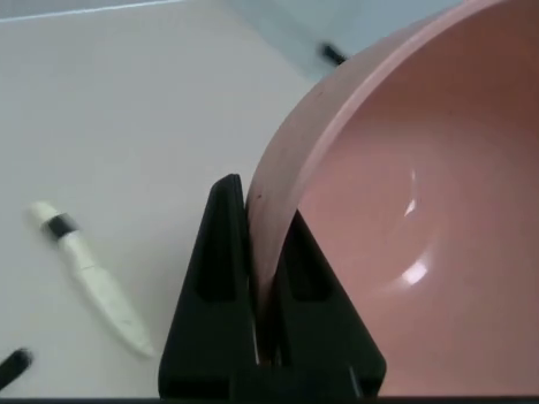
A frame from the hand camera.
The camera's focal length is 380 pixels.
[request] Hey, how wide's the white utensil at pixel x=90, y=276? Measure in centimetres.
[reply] about 3.0cm
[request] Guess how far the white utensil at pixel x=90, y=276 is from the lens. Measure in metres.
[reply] about 0.381m
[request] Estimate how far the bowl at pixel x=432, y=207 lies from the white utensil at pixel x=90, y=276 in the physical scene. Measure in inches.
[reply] about 12.7in
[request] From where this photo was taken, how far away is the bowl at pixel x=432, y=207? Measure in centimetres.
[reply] about 15.6cm
